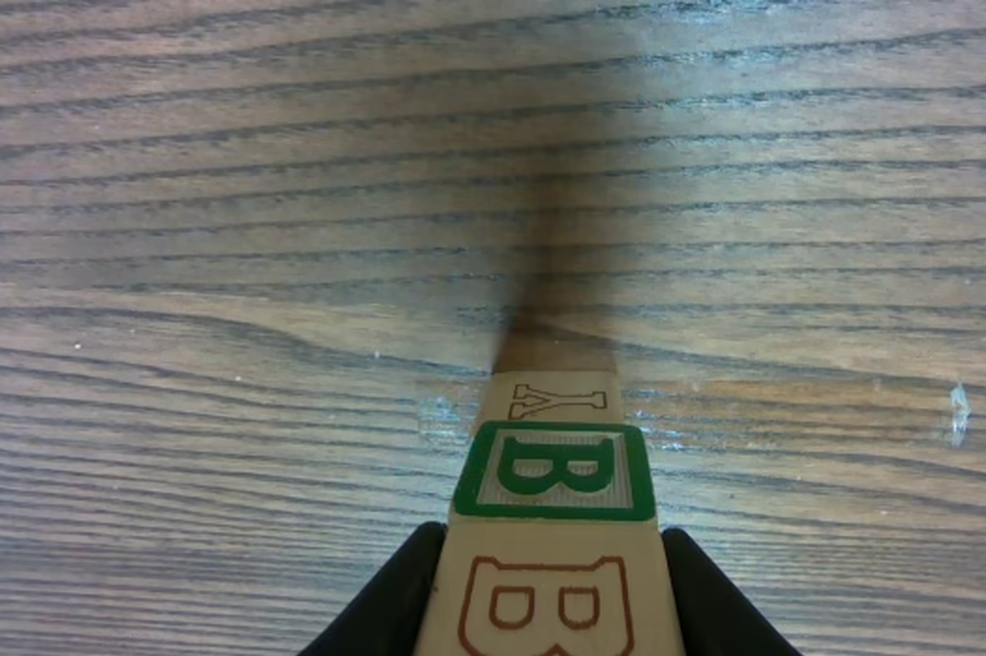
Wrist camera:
how much distance between gripper fingers and the top cube at (x=537, y=619)
[cm] Just the number.
Answer:
3
I'm trying to aim at the green-B cube at (x=552, y=475) — tell me the sideways and up/down shift. [cm]
Answer:
left by 0 / up by 1
